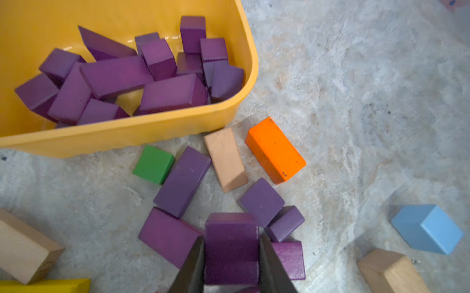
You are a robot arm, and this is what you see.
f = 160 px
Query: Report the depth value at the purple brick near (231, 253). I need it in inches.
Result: About 3.4 inches
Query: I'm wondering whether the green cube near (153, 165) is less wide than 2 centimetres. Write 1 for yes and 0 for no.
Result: 0
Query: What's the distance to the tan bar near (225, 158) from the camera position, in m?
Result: About 0.170 metres
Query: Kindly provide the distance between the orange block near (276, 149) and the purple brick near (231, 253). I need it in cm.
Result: About 10.0 centimetres
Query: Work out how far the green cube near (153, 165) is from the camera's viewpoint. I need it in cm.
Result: About 16.2 centimetres
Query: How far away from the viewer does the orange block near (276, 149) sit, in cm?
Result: About 16.2 centimetres
